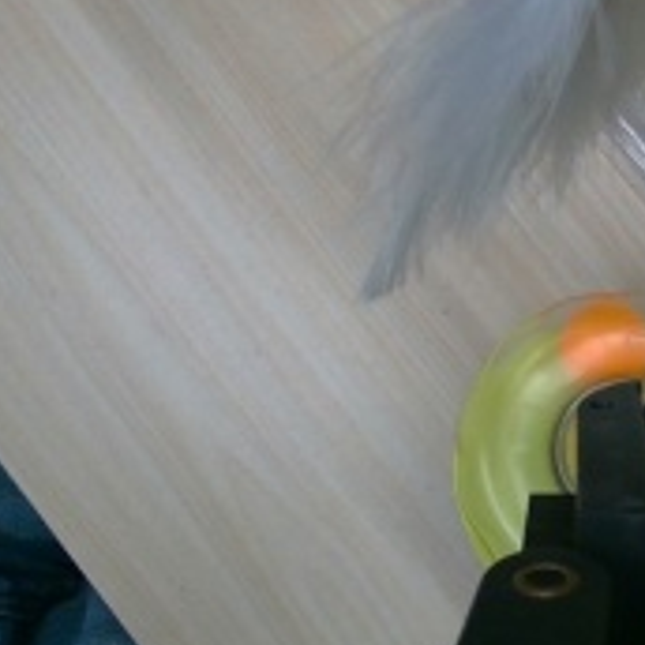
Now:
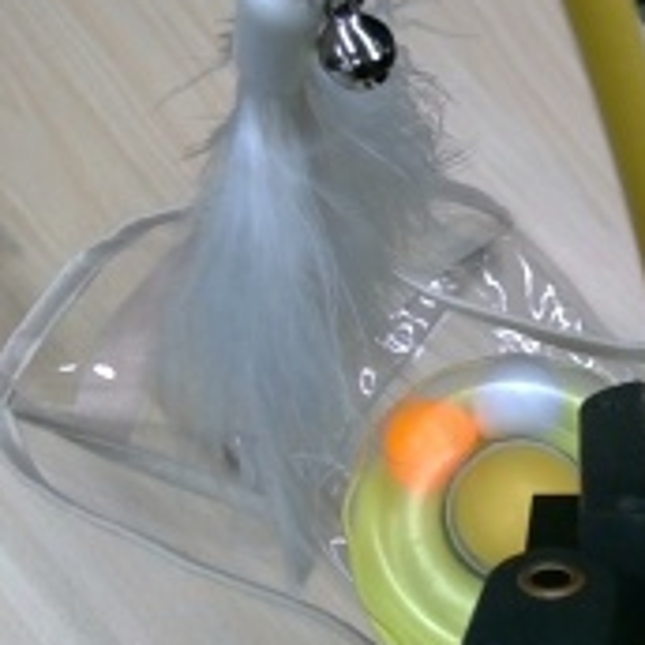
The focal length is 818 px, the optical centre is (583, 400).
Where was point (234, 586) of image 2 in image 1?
[364, 44]
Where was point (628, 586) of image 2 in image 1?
on the gripper
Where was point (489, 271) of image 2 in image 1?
out of view
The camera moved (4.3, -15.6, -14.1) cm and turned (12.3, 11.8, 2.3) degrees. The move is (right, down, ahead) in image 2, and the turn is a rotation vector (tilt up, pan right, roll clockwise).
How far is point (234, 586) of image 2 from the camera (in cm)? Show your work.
Match in image 1: (364, 44)
Lens distortion: small
With the camera's turn undone = (364, 44) rotated by (-12.3, -11.8, -2.3) degrees = (181, 231)
Shift in y = 231 - 586 = -355 px
Pixels from centre = 231 - 400 = -169 px
Depth = (focal length * move down - pixels from centre * move ahead) / shift = (818 * (-15.6) - (-169) * (-14.1)) / (-355) = (-12760.8 - 2382.9) / (-355) = -15143.7 / (-355) = 42.7 cm
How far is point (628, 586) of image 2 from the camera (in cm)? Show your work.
Match in image 1: it moves with the camera, so can't triangulate
Depth ~ 8.2 cm
